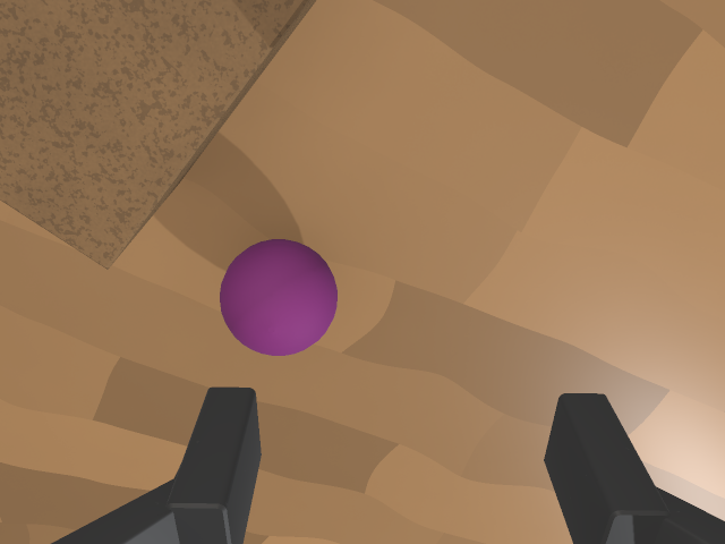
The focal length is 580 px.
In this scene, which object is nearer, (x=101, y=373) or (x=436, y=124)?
(x=436, y=124)

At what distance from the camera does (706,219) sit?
221 millimetres

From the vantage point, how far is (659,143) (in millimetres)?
207

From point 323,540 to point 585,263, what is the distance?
20.0cm

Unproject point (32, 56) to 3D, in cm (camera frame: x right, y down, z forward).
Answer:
(-7.3, -4.8, 12.7)

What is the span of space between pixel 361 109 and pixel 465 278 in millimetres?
79

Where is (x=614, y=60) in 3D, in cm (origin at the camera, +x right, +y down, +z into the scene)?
(8.5, -7.1, 19.3)

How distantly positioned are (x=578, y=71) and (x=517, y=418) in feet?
0.507

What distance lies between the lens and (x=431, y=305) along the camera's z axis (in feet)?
0.784

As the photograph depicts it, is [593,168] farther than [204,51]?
Yes

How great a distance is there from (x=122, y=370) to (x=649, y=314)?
22.8 centimetres

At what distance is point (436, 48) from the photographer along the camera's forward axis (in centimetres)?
19.2

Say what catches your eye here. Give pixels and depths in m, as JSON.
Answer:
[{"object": "box", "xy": [121, 103], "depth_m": 0.132}, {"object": "ball", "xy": [278, 297], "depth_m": 0.191}]

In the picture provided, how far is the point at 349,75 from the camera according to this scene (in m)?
0.196

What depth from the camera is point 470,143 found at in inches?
8.14

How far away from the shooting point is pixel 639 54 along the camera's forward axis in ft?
0.632

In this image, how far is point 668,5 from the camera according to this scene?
0.185 m
